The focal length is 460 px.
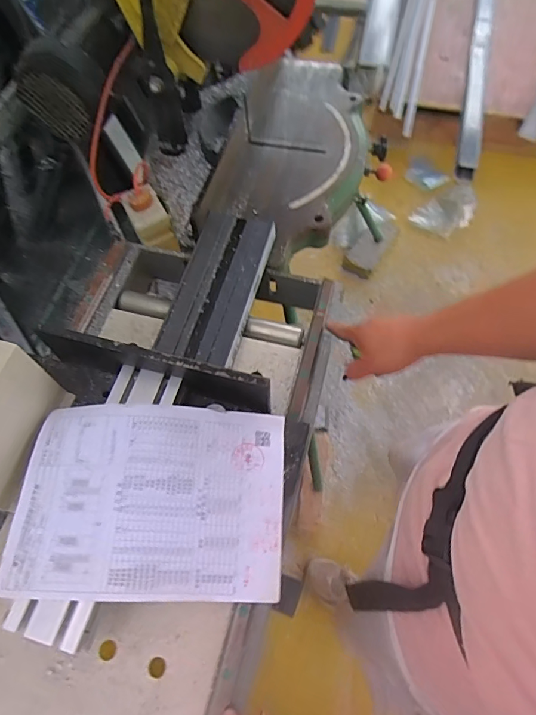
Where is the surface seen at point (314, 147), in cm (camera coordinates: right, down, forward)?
(8.8, -39.7, 86.2)

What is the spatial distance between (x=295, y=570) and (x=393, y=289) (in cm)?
102.7

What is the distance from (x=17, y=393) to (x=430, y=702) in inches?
20.68

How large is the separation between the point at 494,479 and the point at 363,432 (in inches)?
43.38

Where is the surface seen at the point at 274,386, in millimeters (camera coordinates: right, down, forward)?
(10, 41, 651)

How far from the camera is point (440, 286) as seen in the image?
1.693 meters

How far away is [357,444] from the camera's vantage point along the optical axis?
1.400m

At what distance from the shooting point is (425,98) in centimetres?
190.4

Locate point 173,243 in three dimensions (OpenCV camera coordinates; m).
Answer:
(-0.169, -0.205, 0.817)

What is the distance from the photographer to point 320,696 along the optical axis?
3.637 ft

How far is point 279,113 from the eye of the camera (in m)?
0.913

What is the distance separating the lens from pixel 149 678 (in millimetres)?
496

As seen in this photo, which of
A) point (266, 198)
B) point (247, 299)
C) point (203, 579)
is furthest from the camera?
point (266, 198)

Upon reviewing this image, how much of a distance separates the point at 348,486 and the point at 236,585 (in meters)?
0.886

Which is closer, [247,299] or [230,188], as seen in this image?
[247,299]

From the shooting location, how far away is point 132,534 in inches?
19.03

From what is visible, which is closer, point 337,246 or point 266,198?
point 266,198

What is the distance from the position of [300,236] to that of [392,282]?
100.1cm

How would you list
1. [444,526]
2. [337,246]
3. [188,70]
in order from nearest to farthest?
[444,526]
[188,70]
[337,246]

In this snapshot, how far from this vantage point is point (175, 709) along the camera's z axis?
483 mm

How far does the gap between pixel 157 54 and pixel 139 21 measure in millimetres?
47

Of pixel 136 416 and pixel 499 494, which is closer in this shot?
pixel 499 494

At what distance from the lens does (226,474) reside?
53.7 centimetres
